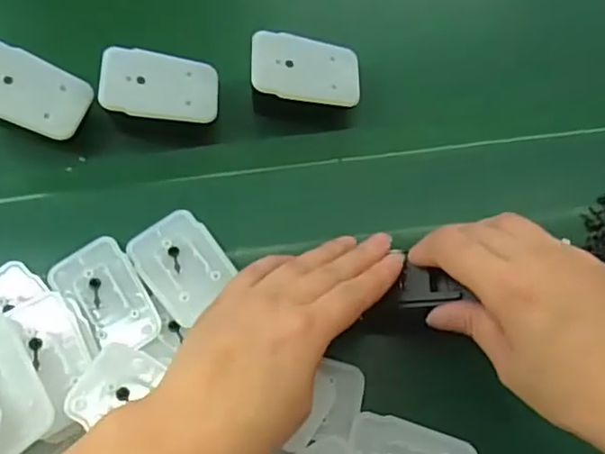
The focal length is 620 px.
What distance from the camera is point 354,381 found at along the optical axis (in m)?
0.34

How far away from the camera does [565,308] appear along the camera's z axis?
0.830 feet

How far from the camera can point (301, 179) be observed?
0.80m

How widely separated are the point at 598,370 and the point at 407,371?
146mm

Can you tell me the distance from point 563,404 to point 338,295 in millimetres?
107

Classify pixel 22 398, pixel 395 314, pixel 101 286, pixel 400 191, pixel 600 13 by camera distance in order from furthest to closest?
pixel 600 13 > pixel 400 191 > pixel 395 314 > pixel 101 286 > pixel 22 398

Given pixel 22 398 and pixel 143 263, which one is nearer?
pixel 22 398

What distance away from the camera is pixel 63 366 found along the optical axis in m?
0.32

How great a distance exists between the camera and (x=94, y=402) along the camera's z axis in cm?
31.2

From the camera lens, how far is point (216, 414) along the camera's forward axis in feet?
0.84

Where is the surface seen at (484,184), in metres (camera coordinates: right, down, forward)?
(0.221, -0.052, 0.753)

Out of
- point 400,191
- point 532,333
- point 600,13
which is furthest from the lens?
point 600,13

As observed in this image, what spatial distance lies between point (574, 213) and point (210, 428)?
25.4 cm

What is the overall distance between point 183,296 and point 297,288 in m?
0.08

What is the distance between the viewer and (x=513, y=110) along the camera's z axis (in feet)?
5.80

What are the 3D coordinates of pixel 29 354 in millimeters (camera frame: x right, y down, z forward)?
(-141, 66, 320)

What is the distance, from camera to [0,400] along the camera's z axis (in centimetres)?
31.1

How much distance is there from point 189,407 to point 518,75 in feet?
5.59

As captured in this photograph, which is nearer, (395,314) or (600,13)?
(395,314)

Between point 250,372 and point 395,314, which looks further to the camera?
point 395,314

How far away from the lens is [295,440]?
32.4 centimetres

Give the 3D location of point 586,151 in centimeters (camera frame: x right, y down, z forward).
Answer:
(30.5, -8.1, 66.7)
